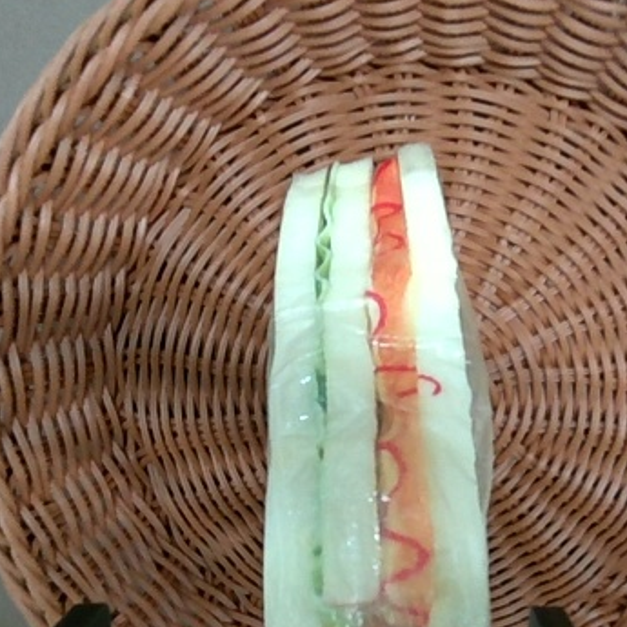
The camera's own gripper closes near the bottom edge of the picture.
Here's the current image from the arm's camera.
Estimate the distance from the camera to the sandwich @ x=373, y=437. About 16.0 centimeters from the camera.
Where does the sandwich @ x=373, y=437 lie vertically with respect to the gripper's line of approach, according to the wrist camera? Move 4.2 centimeters up.
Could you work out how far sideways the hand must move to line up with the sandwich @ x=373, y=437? 1.1 centimeters right, roughly.
